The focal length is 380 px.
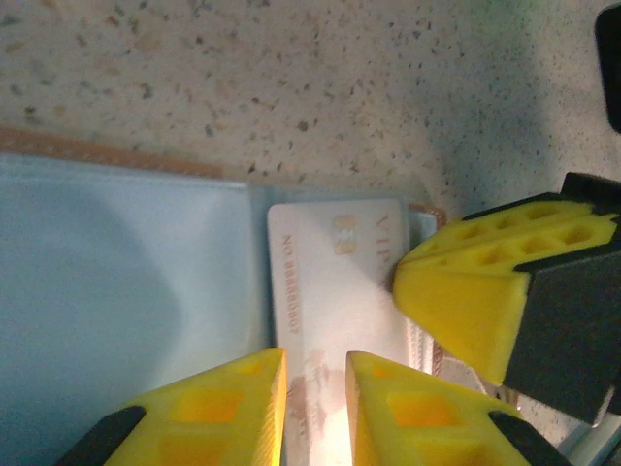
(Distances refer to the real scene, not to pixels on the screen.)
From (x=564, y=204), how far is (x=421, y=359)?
2.95 inches

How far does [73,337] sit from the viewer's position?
0.255ft

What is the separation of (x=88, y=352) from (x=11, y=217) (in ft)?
0.10

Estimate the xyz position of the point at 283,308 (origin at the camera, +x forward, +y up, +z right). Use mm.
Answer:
(104, -21, -7)

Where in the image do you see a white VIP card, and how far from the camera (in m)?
(330, 282), 0.112 m

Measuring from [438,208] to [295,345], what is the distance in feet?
0.29

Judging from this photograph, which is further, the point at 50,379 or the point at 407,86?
the point at 407,86

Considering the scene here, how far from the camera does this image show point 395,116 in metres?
0.14

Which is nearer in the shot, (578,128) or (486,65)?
(486,65)

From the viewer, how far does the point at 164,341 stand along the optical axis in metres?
0.09

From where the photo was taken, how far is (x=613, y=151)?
0.29 metres

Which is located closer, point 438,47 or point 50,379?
point 50,379

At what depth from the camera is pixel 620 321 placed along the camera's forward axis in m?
0.10

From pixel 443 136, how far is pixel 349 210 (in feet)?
0.23

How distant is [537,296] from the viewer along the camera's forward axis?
3.80 inches

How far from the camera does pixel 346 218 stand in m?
0.12

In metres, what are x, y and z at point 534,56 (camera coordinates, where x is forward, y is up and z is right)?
(0.210, 0.099, 0.126)

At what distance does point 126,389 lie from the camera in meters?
0.09
